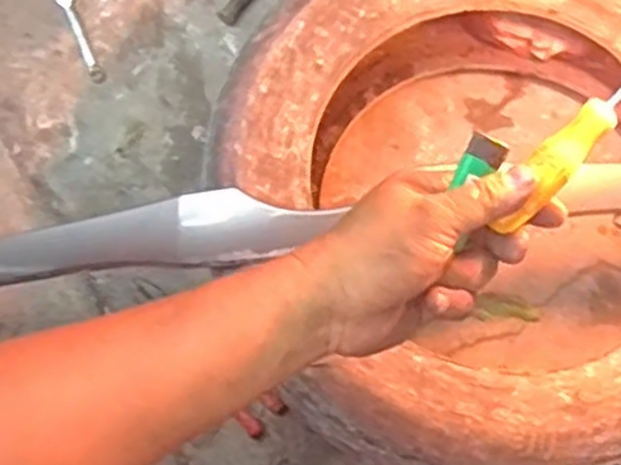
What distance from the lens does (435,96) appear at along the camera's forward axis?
0.900m

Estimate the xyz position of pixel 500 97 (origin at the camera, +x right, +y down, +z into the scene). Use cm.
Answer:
(21.5, -15.2, 91.5)

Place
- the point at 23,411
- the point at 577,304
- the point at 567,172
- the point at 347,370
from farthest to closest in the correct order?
the point at 577,304, the point at 347,370, the point at 567,172, the point at 23,411

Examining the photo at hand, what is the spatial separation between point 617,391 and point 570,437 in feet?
0.204

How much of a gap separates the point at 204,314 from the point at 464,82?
22.55 inches

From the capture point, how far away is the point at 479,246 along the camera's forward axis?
46.9 cm

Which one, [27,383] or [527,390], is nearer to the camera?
[27,383]

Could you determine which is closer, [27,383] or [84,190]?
[27,383]

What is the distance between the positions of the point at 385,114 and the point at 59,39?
1.263ft

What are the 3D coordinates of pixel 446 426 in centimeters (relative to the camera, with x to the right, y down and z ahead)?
(10.6, 15.0, 63.3)

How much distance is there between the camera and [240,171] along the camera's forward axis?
700 millimetres

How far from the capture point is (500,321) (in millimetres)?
831

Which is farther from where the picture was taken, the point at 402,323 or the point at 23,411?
the point at 402,323

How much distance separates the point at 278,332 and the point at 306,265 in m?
0.037

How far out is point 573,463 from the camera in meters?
0.619

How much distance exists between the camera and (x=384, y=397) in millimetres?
640

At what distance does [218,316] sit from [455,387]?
297 mm

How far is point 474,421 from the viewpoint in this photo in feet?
2.064

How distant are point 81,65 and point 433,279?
63.6 centimetres

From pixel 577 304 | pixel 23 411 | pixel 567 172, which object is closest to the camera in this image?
pixel 23 411

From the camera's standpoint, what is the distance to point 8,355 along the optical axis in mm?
400

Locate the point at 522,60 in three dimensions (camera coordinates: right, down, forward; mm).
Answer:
(227, -183, 866)

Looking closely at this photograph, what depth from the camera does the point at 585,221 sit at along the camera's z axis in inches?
33.87
